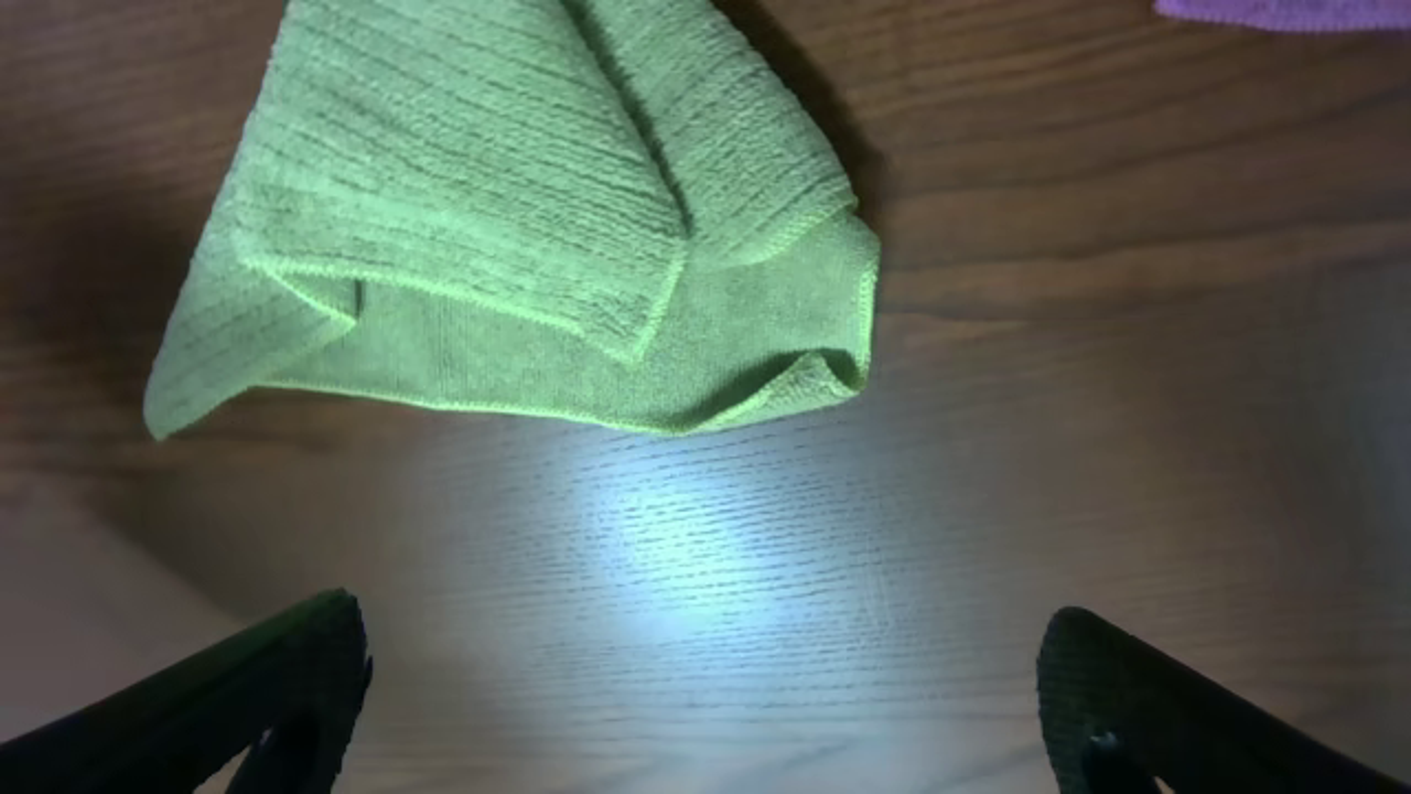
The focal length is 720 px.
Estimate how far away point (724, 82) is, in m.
0.21
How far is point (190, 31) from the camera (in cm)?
24.7
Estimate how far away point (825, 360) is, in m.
0.24
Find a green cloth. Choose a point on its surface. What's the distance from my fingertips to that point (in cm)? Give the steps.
Where the fingertips would meet: at (697, 656), depth ~ 9.5 cm
Green cloth: at (536, 230), depth ~ 22.4 cm
Forward = object depth - fingertip depth = 22.4 - 9.5 = 12.9 cm
Right of the fingertips ~ -5.1 cm
Down from the fingertips ~ -8.6 cm
Total distance = sqrt(forward**2 + right**2 + down**2) = sqrt(12.9**2 + (-5.1)**2 + (-8.6)**2) = 16.3 cm
